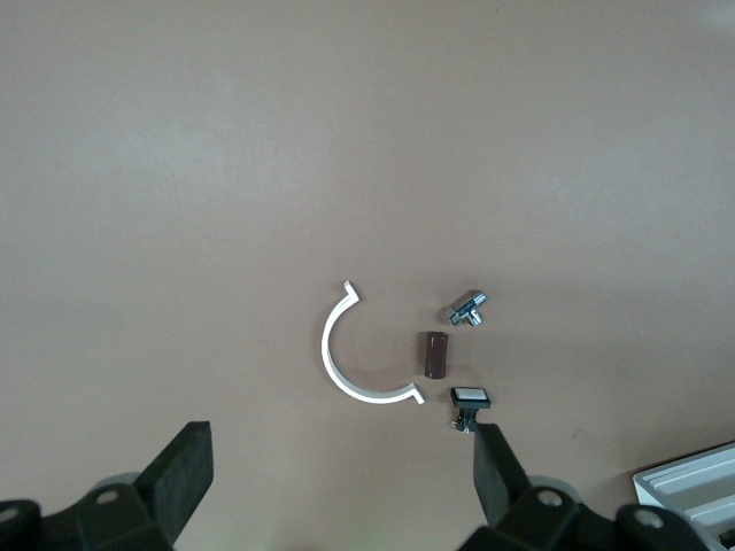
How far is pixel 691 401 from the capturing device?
66.0 centimetres

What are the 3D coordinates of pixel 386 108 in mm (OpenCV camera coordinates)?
(20, -225, 581)

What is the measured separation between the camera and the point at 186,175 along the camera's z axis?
0.586 metres

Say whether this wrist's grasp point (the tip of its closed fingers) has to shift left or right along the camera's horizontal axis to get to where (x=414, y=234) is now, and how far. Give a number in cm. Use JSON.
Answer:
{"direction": "right", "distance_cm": 6.9}

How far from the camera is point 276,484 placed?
2.154 feet

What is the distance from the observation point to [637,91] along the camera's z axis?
0.589 meters

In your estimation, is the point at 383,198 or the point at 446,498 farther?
the point at 446,498

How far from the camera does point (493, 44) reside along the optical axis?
574 mm

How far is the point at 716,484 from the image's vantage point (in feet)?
2.144

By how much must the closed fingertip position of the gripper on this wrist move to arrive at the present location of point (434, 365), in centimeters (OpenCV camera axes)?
(9.8, 5.5, 44.8)

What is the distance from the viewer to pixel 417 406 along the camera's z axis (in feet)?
2.117

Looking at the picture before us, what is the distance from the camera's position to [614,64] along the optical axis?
1.912 ft

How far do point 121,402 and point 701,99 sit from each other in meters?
0.903

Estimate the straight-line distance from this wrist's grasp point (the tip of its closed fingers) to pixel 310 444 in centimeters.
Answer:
52.2

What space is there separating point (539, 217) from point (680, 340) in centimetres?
28.3

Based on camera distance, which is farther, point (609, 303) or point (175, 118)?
point (609, 303)

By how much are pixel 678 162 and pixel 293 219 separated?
0.531 metres

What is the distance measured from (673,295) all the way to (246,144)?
2.076ft

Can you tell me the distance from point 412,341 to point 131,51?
529 mm

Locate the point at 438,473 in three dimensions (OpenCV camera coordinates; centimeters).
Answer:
(10.0, 28.9, 66.3)

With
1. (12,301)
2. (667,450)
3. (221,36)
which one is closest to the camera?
(221,36)

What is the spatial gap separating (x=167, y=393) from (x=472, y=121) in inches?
22.27

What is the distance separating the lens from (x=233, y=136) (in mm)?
580

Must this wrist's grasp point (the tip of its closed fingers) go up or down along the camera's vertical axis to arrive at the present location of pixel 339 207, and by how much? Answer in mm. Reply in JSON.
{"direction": "up", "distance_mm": 161}

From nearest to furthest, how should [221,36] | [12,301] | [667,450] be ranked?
1. [221,36]
2. [12,301]
3. [667,450]

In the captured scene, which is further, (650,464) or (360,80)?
(650,464)

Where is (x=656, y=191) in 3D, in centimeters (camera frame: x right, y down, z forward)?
(39.4, -12.3, 61.0)
